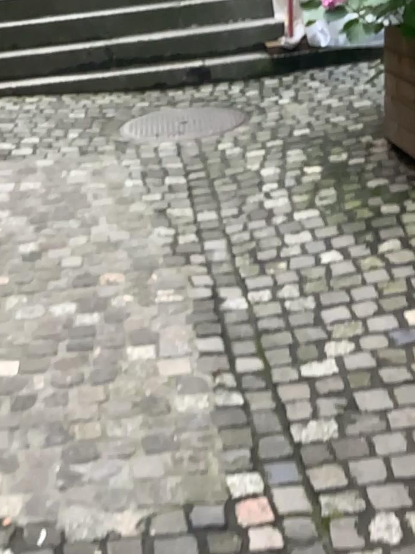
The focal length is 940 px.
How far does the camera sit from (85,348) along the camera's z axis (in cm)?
295

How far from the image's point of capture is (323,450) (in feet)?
7.87

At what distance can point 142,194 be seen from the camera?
167 inches

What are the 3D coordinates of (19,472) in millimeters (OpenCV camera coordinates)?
(-480, 498, 2366)

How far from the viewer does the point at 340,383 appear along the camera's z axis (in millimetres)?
2668

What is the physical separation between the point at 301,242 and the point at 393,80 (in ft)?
2.74

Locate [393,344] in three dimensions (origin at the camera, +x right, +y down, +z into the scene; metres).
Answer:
(0.54, 0.20, 2.82)

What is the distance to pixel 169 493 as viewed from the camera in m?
2.27

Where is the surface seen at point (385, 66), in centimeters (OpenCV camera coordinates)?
(71, -84, 393)

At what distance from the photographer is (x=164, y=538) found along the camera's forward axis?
6.94ft

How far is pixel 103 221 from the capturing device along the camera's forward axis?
3982 millimetres

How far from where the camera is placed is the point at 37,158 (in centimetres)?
479

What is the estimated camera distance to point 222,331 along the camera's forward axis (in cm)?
301
